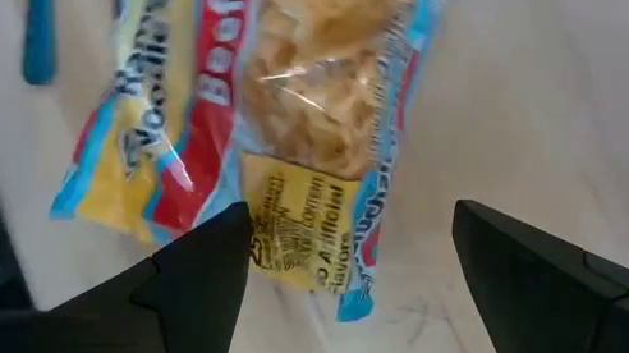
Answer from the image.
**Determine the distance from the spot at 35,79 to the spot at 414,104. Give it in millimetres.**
173

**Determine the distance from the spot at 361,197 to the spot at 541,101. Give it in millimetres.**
59

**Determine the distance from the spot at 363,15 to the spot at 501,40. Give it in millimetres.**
49

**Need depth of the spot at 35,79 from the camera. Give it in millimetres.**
191

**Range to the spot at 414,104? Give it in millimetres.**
127

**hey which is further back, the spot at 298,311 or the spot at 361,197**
spot at 298,311

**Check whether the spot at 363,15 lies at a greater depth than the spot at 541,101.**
No.

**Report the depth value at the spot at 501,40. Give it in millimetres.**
115

